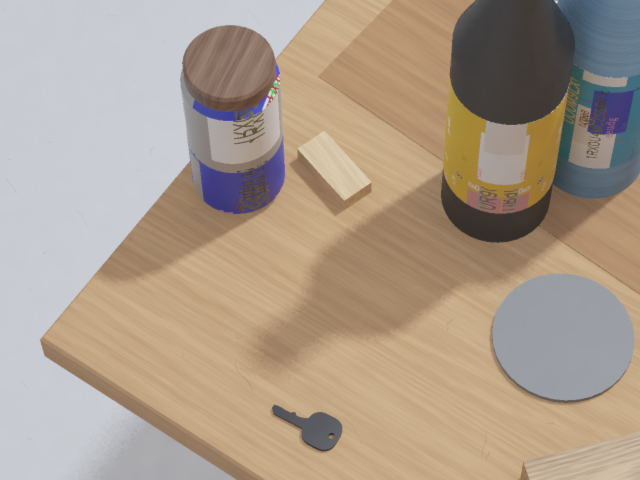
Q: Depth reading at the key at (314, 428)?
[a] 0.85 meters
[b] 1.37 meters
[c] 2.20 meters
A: [b]
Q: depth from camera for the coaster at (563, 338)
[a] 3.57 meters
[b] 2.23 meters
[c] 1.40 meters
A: [c]
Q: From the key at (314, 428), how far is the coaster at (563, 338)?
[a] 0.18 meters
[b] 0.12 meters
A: [a]
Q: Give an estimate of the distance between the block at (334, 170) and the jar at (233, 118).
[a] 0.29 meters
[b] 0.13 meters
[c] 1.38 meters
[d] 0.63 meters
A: [b]
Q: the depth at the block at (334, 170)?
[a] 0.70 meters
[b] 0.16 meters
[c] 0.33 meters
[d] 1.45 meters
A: [d]
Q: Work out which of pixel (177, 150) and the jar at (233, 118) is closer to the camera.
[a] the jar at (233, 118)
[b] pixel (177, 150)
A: [a]
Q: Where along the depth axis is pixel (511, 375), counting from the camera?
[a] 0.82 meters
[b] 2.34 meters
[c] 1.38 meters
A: [c]
